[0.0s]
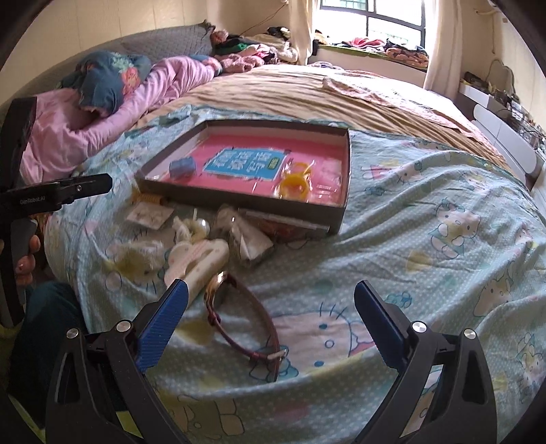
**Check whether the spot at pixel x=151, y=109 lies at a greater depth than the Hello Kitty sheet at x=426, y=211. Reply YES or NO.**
YES

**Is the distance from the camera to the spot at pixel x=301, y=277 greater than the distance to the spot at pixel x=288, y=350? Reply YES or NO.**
YES

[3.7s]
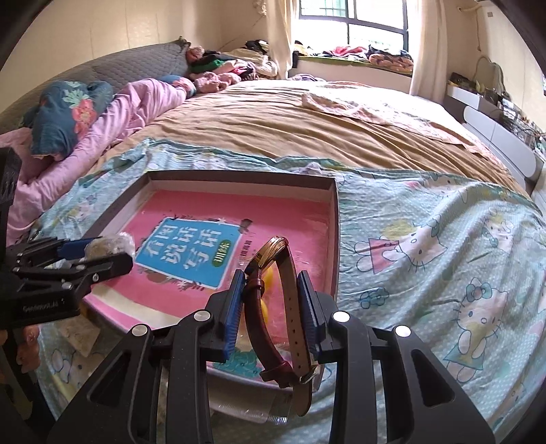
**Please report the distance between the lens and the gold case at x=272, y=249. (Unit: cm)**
About 11.9 cm

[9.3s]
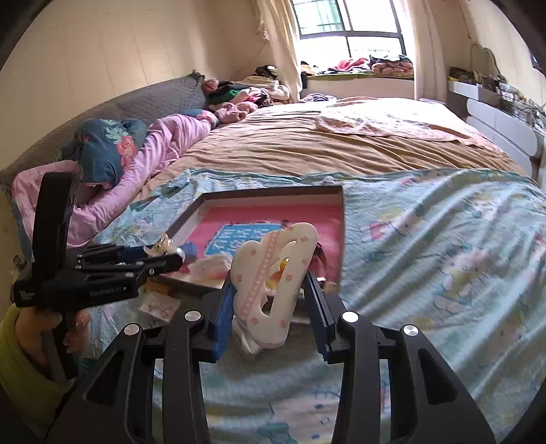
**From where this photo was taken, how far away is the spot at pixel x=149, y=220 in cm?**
About 50.9 cm

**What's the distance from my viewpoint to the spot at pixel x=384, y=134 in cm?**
About 59.7 cm

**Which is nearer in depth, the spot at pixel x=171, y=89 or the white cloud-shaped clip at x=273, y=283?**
The white cloud-shaped clip at x=273, y=283

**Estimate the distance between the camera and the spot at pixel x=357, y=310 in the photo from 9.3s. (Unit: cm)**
About 20.7 cm

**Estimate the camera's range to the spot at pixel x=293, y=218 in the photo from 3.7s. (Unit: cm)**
About 25.1 cm

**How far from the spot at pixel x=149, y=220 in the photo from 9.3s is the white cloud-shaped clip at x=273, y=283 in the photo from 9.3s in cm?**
About 51.3 cm

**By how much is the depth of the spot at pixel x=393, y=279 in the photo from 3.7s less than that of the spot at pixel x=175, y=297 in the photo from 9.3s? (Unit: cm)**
10.8 cm

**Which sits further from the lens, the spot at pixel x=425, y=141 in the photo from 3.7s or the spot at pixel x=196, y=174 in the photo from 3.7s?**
The spot at pixel x=425, y=141 in the photo from 3.7s

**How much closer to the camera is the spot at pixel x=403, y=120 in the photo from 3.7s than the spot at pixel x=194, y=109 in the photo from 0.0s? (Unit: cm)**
8.5 cm

